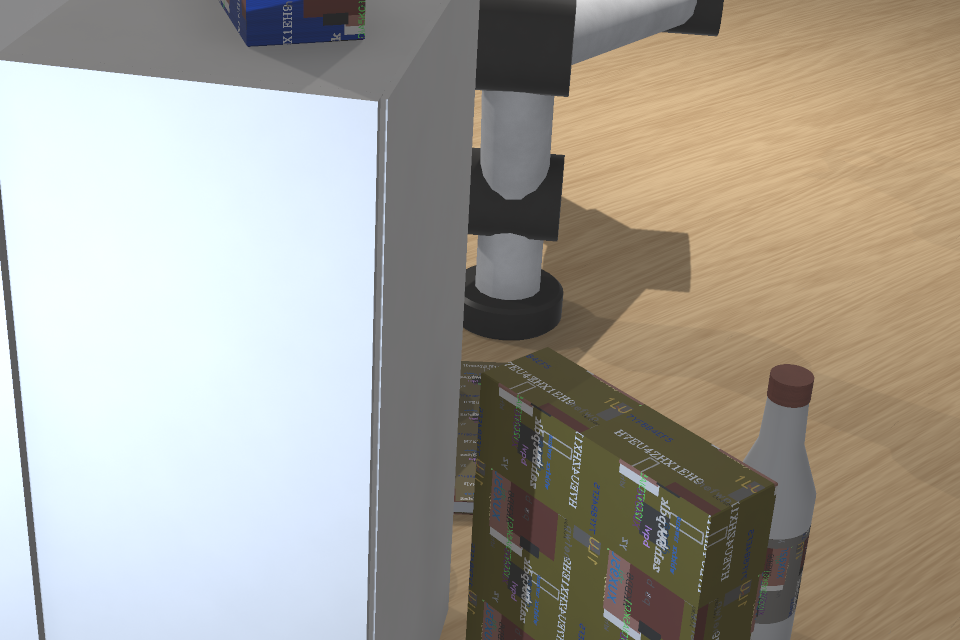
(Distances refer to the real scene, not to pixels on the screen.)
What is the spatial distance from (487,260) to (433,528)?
21.24 inches

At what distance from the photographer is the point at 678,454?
3.095 feet

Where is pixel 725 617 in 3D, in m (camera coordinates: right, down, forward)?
(0.143, 0.174, 0.945)

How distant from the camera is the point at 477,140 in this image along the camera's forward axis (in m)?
2.056

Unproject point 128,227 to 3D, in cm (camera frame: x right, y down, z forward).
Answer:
(-17.5, -4.6, 80.7)

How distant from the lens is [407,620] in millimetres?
1027

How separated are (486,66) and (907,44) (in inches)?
50.25

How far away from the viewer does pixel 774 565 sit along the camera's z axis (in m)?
1.145

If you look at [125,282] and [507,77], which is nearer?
[125,282]

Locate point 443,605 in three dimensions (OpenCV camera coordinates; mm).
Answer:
(-27, 211, 1197)

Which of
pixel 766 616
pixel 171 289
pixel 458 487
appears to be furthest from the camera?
pixel 458 487

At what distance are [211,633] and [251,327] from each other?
8.06 inches

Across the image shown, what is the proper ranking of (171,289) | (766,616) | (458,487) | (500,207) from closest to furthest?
(171,289)
(766,616)
(458,487)
(500,207)

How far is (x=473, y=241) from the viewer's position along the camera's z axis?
179.6 centimetres

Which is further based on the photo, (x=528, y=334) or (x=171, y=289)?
(x=528, y=334)

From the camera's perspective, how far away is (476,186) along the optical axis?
154.4cm

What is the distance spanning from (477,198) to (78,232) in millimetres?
762

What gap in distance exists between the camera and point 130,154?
2.585ft

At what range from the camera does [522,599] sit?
1051 mm

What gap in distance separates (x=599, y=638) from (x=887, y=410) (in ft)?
2.022

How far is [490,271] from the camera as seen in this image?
1595 millimetres

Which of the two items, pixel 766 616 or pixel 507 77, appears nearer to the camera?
pixel 766 616

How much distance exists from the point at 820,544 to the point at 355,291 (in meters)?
0.657
